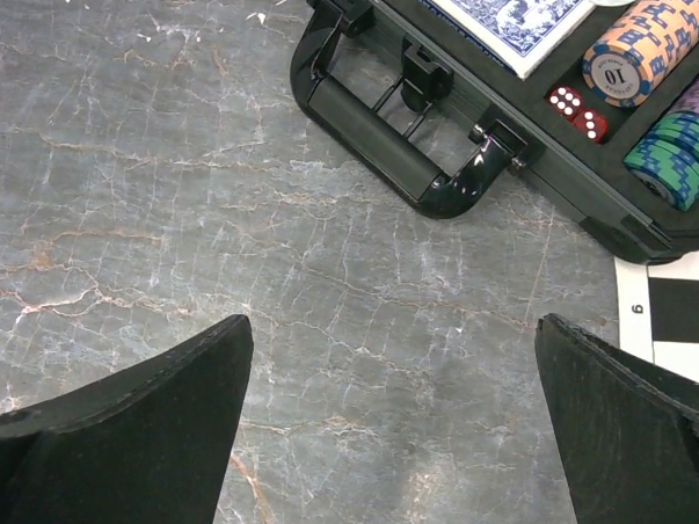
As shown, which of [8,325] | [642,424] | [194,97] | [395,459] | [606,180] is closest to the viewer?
[642,424]

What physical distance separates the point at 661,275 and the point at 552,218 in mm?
70

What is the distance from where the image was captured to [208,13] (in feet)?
1.10

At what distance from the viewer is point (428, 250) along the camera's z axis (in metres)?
0.29

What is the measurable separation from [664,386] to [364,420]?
19.7 cm

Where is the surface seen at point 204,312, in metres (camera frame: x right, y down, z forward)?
(-0.079, 0.028, 0.285)

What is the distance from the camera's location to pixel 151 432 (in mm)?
92

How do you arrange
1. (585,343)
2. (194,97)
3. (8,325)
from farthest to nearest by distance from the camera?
(194,97) → (8,325) → (585,343)

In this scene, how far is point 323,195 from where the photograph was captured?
29.8 centimetres

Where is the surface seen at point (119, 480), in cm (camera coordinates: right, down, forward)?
(-3.6, 3.5, 8.2)

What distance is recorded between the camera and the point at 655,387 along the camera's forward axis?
8.3 centimetres

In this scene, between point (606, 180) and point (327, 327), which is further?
point (327, 327)

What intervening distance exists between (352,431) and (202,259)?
128mm

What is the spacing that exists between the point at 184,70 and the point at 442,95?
0.16m

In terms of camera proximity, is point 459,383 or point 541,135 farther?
point 459,383

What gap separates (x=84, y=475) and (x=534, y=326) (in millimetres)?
243

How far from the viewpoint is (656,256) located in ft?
0.80

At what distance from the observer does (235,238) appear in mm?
295

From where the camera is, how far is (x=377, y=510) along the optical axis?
0.25m

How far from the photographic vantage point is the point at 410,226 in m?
0.29

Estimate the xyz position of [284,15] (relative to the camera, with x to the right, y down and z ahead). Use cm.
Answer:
(-4.1, -16.0, 33.1)

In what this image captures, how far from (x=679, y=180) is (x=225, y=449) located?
223 mm
